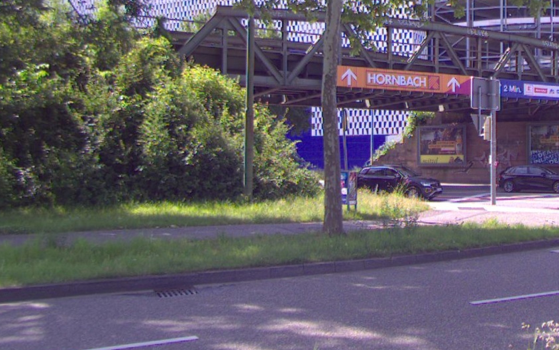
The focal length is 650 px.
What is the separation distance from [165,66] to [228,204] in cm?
804

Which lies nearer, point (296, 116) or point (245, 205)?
point (245, 205)

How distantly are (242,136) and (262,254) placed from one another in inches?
430

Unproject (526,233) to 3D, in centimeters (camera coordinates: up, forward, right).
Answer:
(-110, 1213, 478)

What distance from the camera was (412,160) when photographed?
47.8m

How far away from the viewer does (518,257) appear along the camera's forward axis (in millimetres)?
10128

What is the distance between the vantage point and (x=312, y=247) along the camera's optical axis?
1045cm

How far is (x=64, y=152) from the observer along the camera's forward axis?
19996mm

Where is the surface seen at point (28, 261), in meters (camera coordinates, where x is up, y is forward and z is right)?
(-1.07, 9.41, -3.19)

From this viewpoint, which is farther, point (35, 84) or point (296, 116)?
point (296, 116)

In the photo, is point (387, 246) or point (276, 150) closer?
point (387, 246)

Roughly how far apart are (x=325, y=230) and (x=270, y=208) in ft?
19.6

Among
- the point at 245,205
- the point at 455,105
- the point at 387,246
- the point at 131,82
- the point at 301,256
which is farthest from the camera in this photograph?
the point at 455,105

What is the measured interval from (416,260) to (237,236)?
3479 mm

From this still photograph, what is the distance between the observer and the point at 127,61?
24145 mm

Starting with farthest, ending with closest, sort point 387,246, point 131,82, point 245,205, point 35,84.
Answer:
point 131,82 > point 35,84 > point 245,205 > point 387,246

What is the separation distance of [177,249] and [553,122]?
3618cm

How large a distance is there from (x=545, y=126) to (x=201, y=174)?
28640 mm

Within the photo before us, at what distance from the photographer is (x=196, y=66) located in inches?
1036

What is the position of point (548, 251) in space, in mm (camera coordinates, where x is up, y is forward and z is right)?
(-1294, 10681, 4605)

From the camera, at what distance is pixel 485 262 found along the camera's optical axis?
9665 mm

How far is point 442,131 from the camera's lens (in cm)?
4601

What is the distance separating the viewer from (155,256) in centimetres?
985
